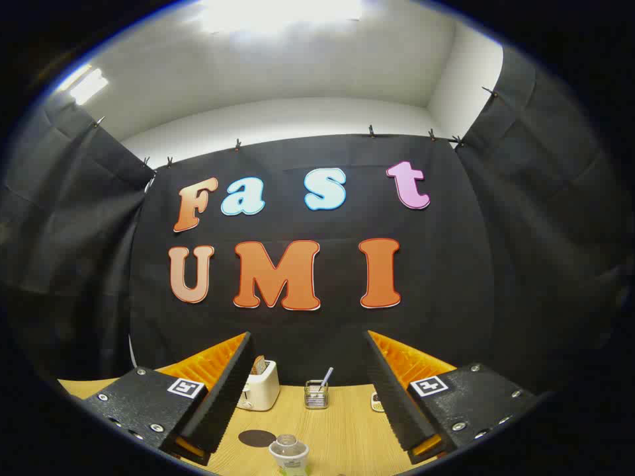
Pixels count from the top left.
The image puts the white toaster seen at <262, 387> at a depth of 442 mm.
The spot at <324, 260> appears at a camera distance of 806 mm.
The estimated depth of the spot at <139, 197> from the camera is 1160 mm.
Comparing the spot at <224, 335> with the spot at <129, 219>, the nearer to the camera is the spot at <224, 335>.
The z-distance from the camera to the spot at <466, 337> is 621 mm.
